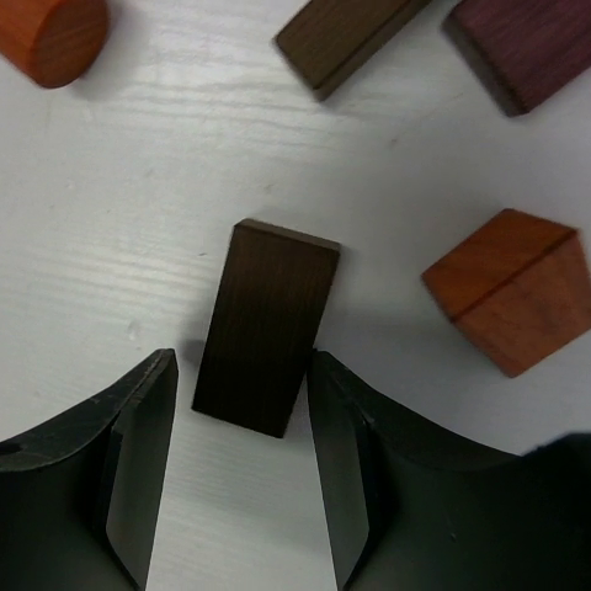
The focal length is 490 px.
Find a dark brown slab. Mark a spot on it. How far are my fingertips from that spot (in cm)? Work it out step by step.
Where the fingertips would meet: pixel (239, 361), depth ~ 14.9 cm
Dark brown slab: pixel (277, 276), depth ~ 13.2 cm
Forward = object depth - fingertip depth = 13.2 - 14.9 = -1.7 cm
Right of the fingertips ~ 1.0 cm
Down from the fingertips ~ -2.5 cm
Distance = sqrt(forward**2 + right**2 + down**2) = sqrt((-1.7)**2 + 1.0**2 + (-2.5)**2) = 3.2 cm
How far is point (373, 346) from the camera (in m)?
0.145
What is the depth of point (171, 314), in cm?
15.5
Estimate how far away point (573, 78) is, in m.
0.106
